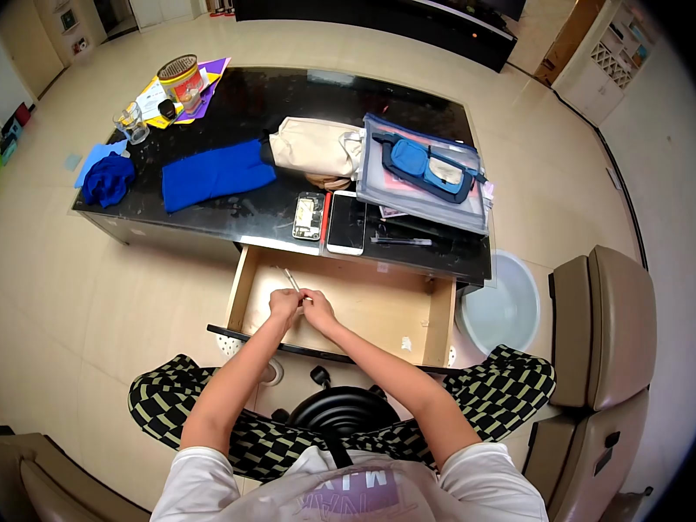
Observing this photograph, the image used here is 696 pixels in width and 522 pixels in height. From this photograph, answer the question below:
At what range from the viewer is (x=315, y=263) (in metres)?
0.756

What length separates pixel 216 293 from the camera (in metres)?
0.805

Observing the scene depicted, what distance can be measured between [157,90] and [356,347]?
42.80 inches

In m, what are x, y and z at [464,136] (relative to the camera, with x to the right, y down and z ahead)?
(0.378, -0.393, 0.731)

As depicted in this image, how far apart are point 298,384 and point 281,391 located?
6.0 cm

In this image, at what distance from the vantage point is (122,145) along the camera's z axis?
0.575m

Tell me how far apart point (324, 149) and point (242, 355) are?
0.453 m

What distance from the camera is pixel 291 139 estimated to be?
560 millimetres

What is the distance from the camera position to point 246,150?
603 millimetres

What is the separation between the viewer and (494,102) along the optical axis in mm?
1487

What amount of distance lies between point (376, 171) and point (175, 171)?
0.504 metres

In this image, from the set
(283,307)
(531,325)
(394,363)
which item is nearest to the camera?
(394,363)

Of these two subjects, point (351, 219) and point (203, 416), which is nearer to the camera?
point (203, 416)

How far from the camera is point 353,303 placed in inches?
29.33

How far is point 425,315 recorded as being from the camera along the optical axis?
29.95 inches

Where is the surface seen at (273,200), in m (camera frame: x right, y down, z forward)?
(-0.167, -0.138, 0.580)

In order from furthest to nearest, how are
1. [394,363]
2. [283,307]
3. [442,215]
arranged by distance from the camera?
[442,215] → [283,307] → [394,363]

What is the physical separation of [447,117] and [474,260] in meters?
0.495

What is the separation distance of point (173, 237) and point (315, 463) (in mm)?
840

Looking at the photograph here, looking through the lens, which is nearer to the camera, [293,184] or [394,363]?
[394,363]

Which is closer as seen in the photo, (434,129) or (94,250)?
(434,129)

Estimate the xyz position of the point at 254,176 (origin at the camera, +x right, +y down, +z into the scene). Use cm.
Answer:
(-21.7, -20.0, 58.3)

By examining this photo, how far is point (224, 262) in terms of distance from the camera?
0.846m
